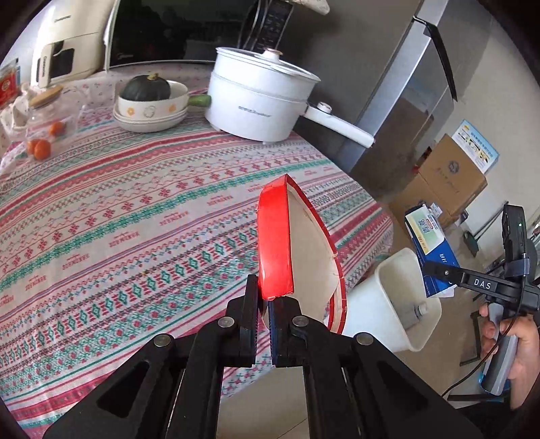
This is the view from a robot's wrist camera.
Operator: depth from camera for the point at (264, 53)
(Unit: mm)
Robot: 323 mm
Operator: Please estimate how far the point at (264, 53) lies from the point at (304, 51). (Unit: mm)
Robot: 367 mm
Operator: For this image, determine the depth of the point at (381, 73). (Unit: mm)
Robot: 375 mm
